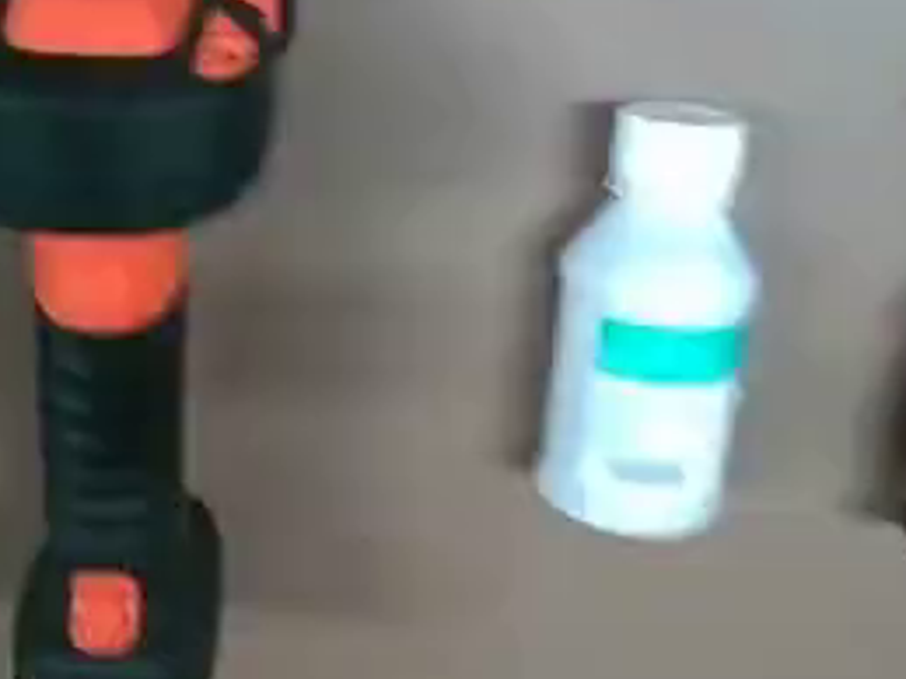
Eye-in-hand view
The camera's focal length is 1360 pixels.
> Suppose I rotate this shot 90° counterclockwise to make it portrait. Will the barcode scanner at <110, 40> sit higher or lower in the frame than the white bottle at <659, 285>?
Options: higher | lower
lower
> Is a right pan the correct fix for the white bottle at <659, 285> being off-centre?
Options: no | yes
yes
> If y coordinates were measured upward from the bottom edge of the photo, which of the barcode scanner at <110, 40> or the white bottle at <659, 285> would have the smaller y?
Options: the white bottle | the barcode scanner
the white bottle
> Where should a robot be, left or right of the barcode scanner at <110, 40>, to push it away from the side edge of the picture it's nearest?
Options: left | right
left
